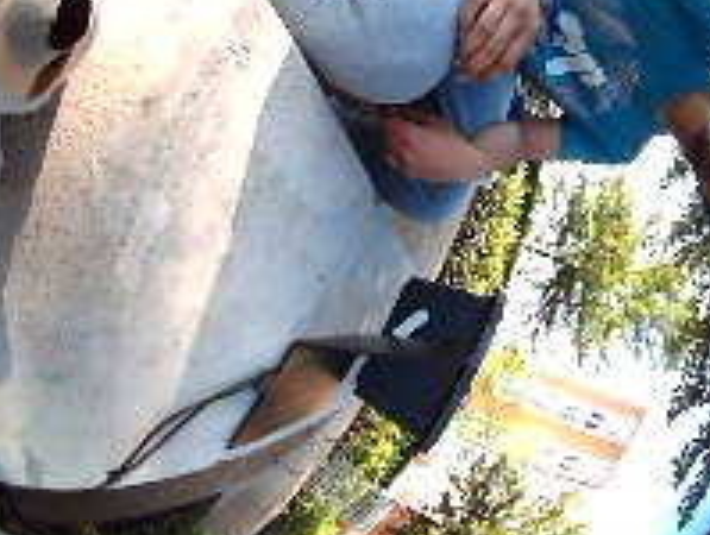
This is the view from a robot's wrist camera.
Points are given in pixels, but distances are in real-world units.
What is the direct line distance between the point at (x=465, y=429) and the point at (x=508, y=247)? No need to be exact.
379 centimeters

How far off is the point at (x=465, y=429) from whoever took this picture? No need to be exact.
511 centimeters

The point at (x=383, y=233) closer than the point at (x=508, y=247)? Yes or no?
yes

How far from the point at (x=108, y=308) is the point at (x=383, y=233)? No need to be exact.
47 centimeters

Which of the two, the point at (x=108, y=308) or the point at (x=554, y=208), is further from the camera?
the point at (x=554, y=208)

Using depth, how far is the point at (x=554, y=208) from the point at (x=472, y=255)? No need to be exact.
213 centimeters

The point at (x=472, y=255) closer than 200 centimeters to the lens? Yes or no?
no

